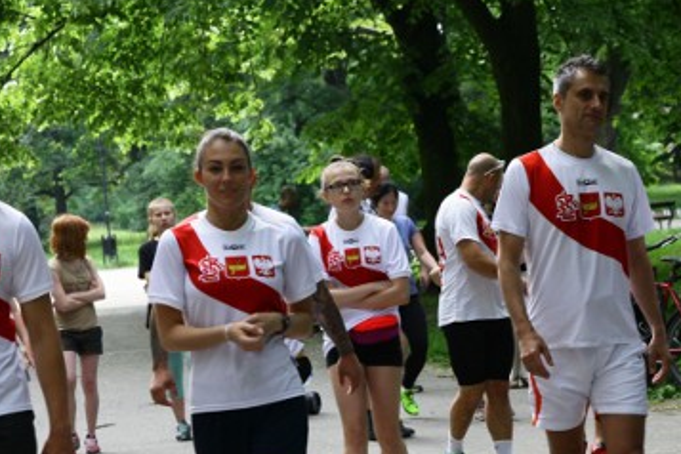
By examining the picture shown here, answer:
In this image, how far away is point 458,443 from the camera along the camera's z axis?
33.3ft

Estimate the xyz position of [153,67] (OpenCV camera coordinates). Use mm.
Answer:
(-2954, -2517, 28048)

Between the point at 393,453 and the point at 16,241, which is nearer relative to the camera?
the point at 16,241

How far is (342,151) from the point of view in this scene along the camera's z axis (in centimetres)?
2948

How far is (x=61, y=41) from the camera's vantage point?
27.8 metres

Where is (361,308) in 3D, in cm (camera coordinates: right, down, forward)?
(10, 39, 850)

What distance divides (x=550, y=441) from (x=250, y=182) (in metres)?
1.62

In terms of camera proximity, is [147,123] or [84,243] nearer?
[84,243]

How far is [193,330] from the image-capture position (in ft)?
18.9

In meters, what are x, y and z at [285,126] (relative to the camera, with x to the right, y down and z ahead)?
(-1.16, -2.09, 36.98)

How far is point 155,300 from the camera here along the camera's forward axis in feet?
19.2

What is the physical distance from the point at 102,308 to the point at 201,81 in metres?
8.17

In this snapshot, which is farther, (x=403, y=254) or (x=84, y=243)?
(x=84, y=243)

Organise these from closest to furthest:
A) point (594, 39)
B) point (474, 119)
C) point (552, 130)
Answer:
point (594, 39), point (474, 119), point (552, 130)

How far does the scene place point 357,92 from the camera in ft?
88.7

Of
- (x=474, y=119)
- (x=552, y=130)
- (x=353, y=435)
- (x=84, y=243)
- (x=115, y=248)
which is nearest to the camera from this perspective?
(x=353, y=435)

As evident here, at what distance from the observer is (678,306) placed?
1366cm

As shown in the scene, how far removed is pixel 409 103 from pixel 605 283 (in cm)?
1961

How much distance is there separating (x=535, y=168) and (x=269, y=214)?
1106 mm

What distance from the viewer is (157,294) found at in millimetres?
5872

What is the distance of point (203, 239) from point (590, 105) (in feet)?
5.19

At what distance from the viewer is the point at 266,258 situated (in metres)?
5.88

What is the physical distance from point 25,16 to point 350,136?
5455 millimetres
